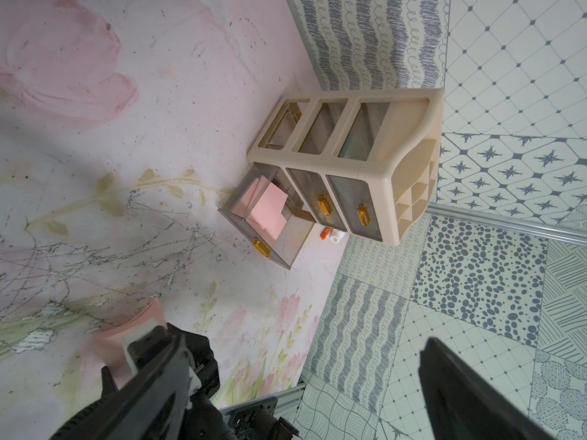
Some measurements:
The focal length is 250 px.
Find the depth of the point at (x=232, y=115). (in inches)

15.9 in, roughly.

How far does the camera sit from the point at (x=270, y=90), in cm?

46.1 cm from the camera.

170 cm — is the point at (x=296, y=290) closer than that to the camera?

yes

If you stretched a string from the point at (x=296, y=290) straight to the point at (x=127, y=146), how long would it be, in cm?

Estimated: 52.7 cm.

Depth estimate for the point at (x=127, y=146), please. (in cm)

Around 29.6 cm.

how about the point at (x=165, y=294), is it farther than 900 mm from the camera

no

